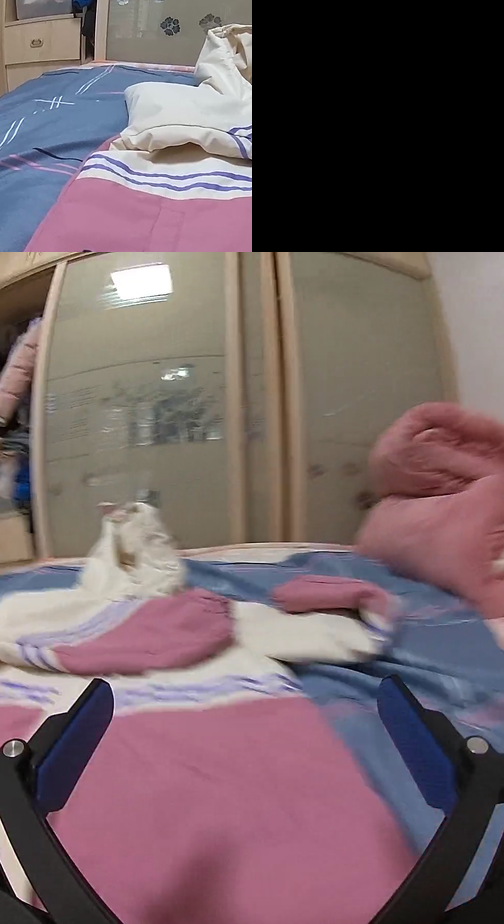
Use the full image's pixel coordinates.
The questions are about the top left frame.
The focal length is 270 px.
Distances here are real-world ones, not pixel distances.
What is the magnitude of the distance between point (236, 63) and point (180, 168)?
16.06 inches

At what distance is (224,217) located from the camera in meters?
0.222

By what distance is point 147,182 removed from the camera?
28.2 centimetres

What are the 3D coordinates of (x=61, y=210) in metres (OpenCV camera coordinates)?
(-0.059, 0.069, 0.228)

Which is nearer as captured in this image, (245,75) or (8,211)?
(8,211)

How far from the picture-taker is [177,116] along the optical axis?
0.337 m

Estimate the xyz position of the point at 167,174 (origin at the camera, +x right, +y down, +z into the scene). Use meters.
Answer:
(0.046, 0.054, 0.297)

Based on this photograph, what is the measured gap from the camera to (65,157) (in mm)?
347

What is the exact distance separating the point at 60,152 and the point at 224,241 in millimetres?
240

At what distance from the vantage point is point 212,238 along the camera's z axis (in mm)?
195

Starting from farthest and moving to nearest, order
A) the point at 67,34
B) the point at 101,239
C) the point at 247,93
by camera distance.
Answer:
1. the point at 67,34
2. the point at 247,93
3. the point at 101,239

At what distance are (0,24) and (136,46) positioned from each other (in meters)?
0.721

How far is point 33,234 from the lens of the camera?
0.214m

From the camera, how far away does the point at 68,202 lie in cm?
23.6

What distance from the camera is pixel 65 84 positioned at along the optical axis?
28.64 inches

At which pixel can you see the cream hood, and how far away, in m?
(241, 57), 0.610 m

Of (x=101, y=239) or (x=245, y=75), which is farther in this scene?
(x=245, y=75)

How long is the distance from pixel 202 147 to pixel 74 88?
44.7 centimetres
